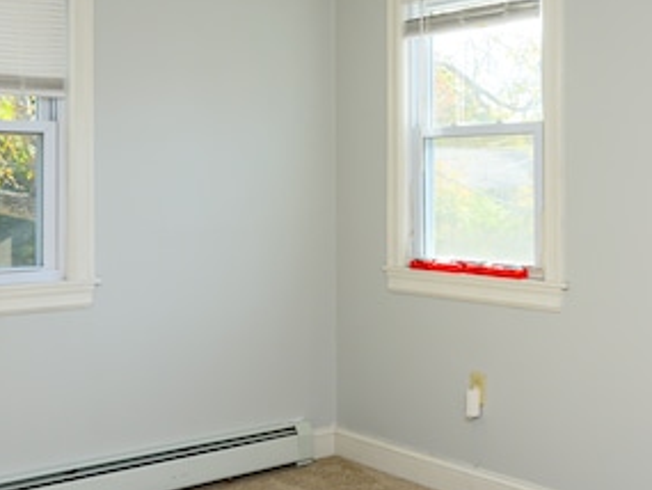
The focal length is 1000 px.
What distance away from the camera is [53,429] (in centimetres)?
402

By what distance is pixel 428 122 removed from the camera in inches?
168

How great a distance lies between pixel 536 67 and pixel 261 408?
1942 millimetres

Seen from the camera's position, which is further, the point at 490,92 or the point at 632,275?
the point at 490,92

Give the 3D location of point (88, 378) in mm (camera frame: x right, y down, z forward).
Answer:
(-913, 526, 4098)

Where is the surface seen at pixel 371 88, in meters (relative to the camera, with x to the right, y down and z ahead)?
(0.21, -0.69, 4.48)

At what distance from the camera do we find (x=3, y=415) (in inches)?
154

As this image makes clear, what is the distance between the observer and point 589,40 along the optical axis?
11.3 ft

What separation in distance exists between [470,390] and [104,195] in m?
1.63

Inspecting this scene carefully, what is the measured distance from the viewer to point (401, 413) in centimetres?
437

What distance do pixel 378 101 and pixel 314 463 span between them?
165 cm

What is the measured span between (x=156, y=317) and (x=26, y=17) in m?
1.24

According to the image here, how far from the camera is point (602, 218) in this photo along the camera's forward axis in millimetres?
3427

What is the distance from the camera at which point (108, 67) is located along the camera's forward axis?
410 cm

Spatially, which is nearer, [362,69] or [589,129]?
[589,129]

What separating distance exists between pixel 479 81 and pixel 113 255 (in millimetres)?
1608

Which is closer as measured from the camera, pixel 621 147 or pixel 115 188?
pixel 621 147

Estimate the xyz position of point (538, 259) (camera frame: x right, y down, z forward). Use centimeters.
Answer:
(80, 5, 374)

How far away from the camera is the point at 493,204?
3973mm

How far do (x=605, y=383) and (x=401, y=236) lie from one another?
1229 mm

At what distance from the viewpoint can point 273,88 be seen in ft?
14.9
